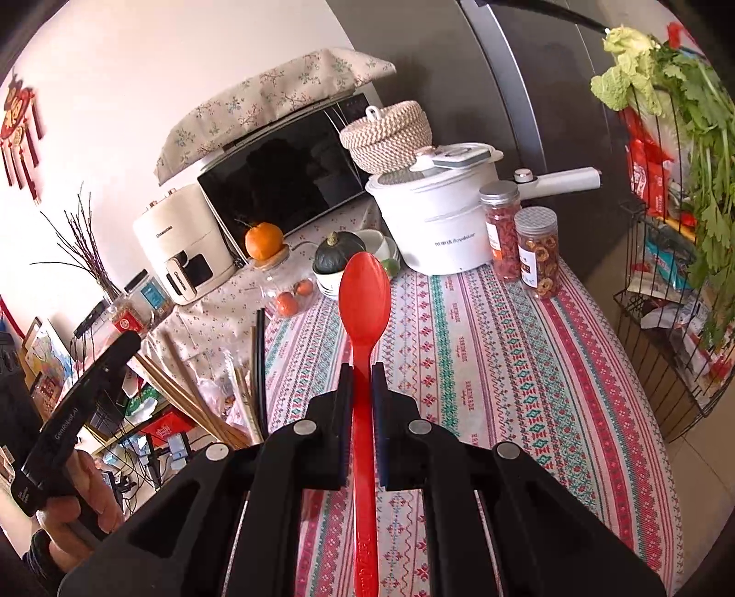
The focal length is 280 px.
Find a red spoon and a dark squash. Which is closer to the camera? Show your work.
Red spoon: pixel (363, 287), depth ≈ 13.3 cm
Dark squash: pixel (333, 256), depth ≈ 49.4 cm
Comparison: 13.3 < 49.4
Closer: red spoon
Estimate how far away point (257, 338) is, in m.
0.204
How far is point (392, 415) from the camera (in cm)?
8.4
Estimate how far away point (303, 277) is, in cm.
60.1
